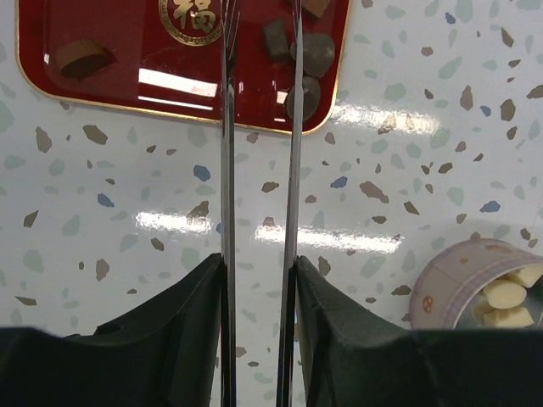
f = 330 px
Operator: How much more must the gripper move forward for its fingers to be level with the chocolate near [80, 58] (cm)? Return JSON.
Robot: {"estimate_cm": 15.8}
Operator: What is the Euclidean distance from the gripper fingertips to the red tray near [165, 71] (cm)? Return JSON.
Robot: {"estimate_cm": 19.5}
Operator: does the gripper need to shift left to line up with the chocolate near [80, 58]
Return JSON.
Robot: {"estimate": true}
